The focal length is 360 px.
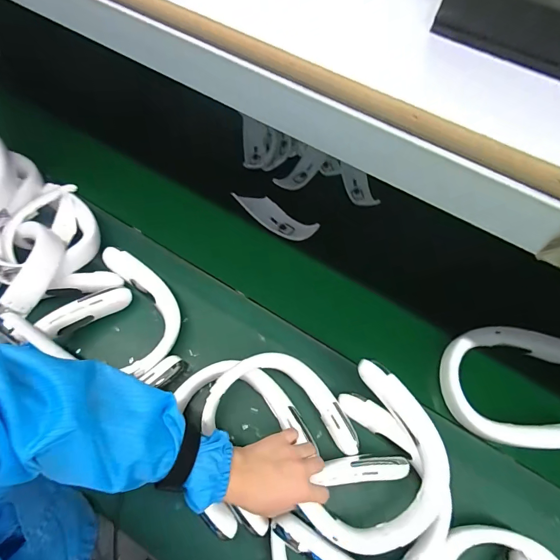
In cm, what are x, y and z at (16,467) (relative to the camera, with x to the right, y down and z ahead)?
(-20.6, 14.7, 26.8)

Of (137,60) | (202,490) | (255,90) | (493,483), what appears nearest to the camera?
(255,90)

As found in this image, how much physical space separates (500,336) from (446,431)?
17.7 centimetres

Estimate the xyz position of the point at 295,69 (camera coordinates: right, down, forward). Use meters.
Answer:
(0.009, -0.131, 0.234)

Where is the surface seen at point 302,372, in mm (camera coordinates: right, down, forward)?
(31, 134, 529)

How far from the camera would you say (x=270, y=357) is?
53.1 centimetres

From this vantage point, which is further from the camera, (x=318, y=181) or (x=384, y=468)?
(x=318, y=181)

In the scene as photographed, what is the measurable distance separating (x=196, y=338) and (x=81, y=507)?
277mm

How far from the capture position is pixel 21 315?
49.8 cm

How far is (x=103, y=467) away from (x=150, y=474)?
0.05m

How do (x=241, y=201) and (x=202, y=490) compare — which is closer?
(x=202, y=490)

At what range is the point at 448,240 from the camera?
31.27 inches

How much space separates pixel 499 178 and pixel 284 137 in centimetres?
63.6

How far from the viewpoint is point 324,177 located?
0.77 m

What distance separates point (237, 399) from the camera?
1.914ft

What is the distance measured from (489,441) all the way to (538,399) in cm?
12.6

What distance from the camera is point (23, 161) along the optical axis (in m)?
0.67

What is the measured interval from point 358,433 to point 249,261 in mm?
399

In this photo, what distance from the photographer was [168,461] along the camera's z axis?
13.54 inches

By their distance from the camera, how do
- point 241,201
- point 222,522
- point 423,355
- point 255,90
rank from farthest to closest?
1. point 241,201
2. point 423,355
3. point 222,522
4. point 255,90

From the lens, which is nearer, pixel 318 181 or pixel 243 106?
pixel 243 106

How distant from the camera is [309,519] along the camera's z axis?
0.45 m

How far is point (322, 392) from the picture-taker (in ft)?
1.72
